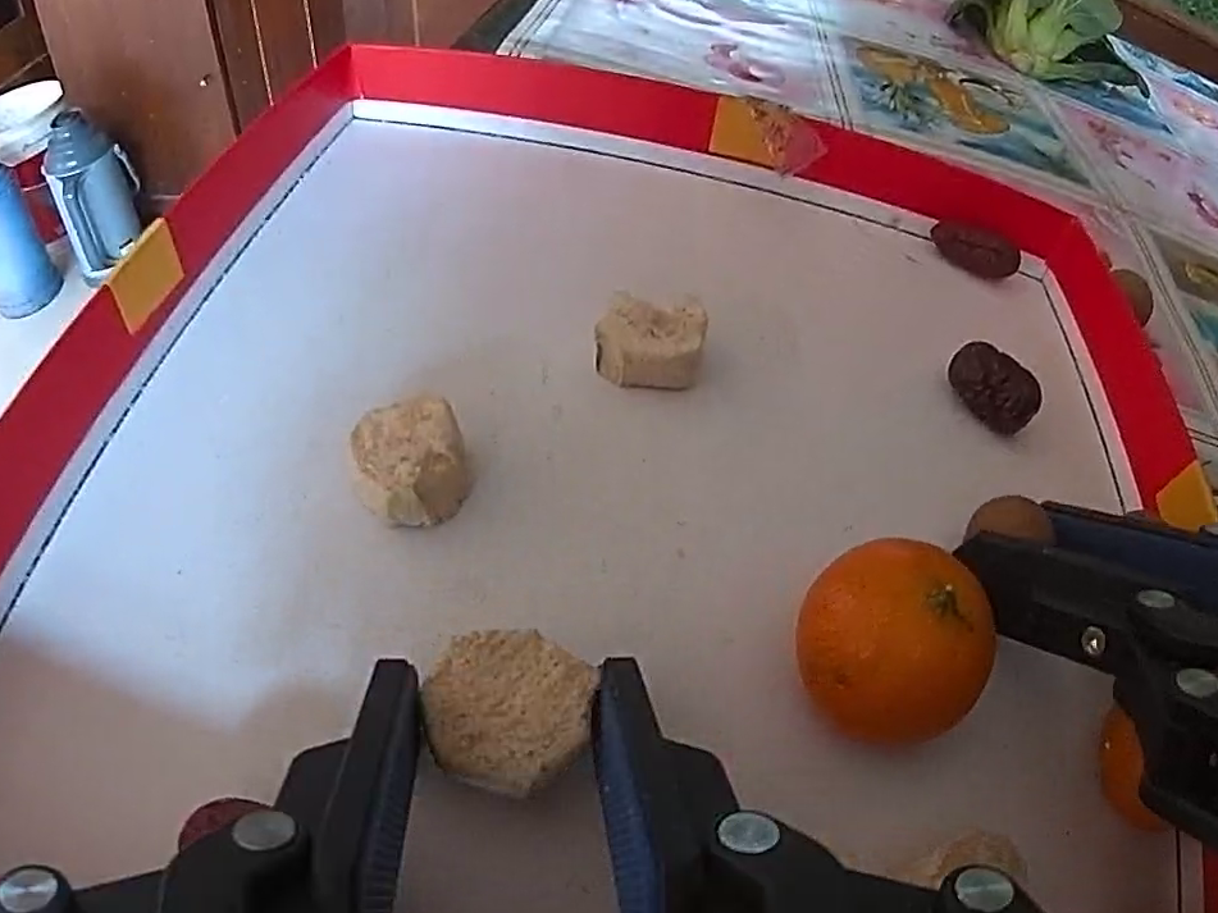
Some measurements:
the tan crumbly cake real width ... 0.025 meters
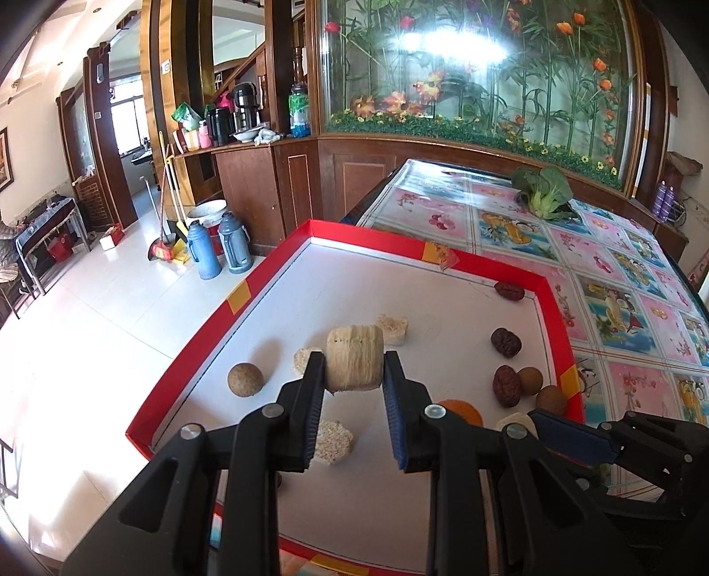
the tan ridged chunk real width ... 0.023 meters
